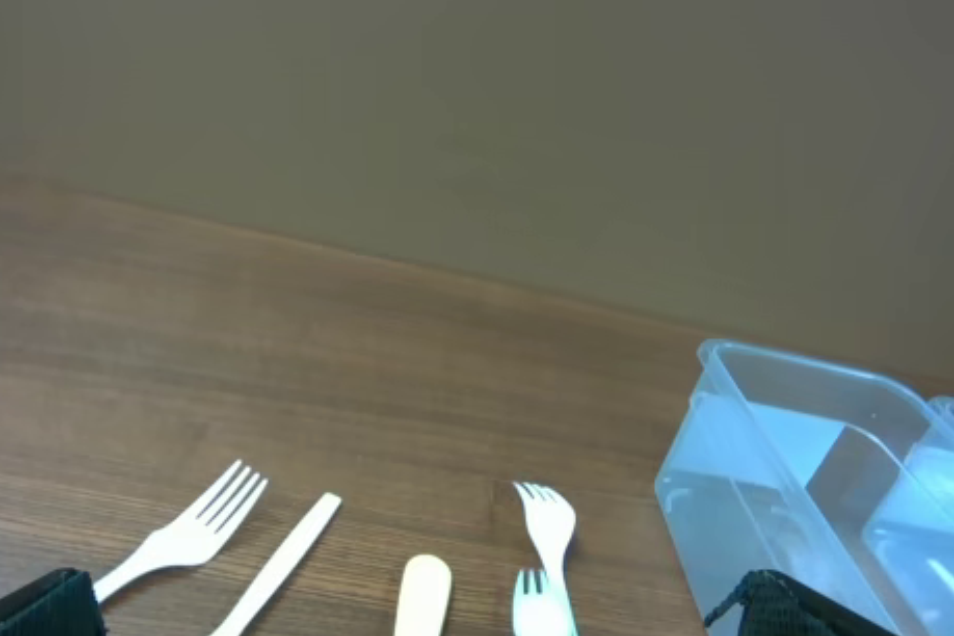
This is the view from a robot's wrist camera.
**If the gripper moves left in the camera's view, relative to the long white handle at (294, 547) is it heading toward it or away from it?
(1) toward it
(2) away from it**
1

**Before grasping, the arm should get the long white handle into the image centre. Should the camera yaw right or left?
(1) left
(2) right**
1

**On a centred gripper, which side is a bumper pad against the container at (830, 485) least needed, left or right?
(1) right
(2) left**
2

